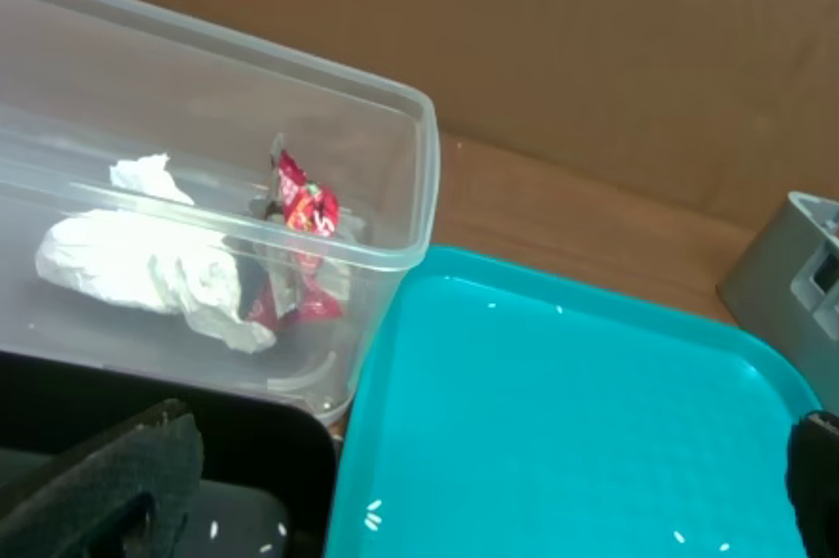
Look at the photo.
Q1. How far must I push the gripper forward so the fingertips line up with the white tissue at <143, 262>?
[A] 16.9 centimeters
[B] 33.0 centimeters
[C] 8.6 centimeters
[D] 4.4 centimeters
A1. A

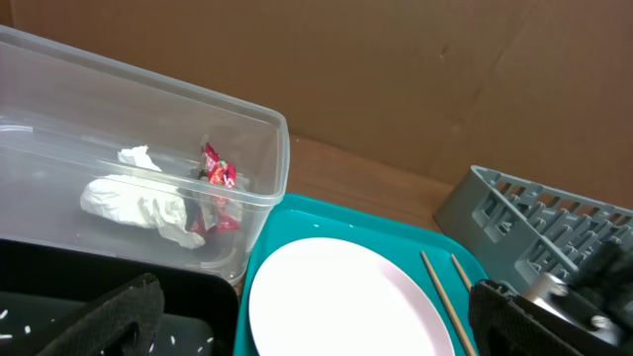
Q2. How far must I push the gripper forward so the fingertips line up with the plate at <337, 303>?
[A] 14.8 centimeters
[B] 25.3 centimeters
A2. A

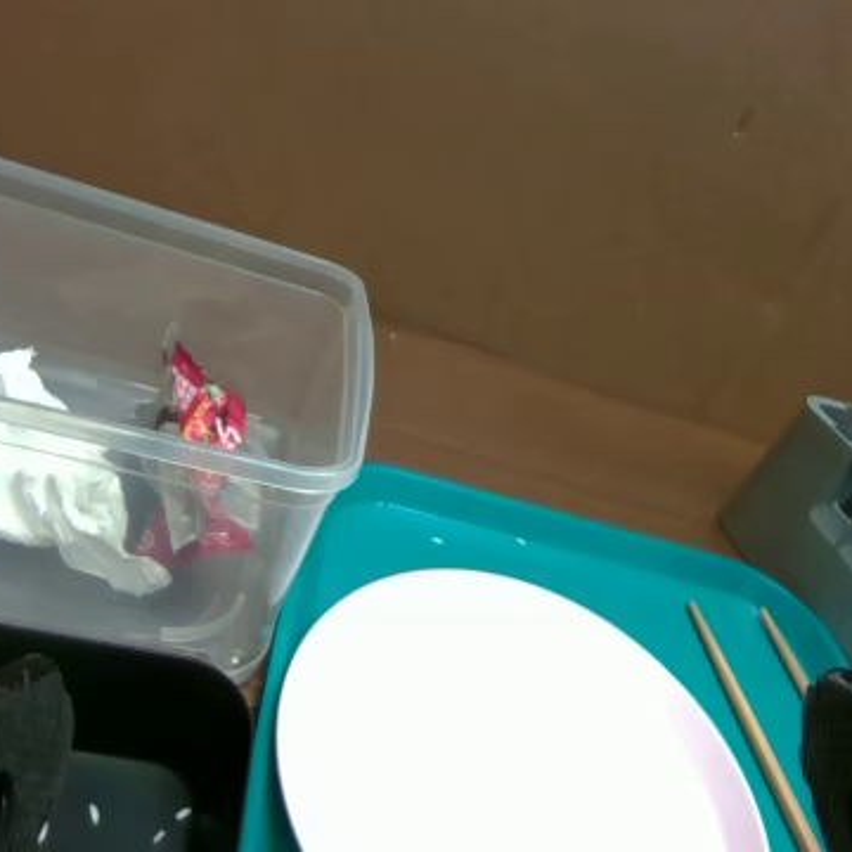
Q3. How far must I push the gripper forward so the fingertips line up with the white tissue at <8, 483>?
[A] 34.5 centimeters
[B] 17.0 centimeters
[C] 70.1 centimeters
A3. B

